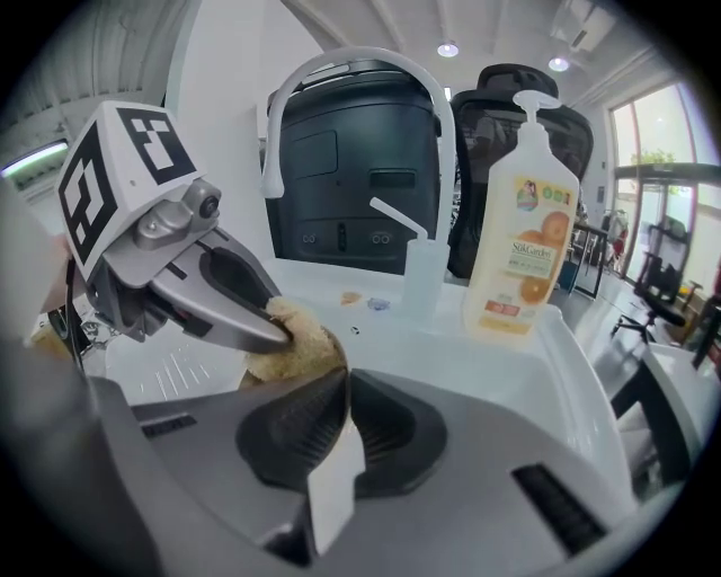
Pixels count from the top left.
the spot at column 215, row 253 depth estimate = 4 inches
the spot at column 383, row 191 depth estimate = 16 inches
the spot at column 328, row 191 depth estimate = 18 inches
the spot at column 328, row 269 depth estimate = 15 inches
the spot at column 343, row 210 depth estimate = 18 inches
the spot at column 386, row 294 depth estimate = 12 inches
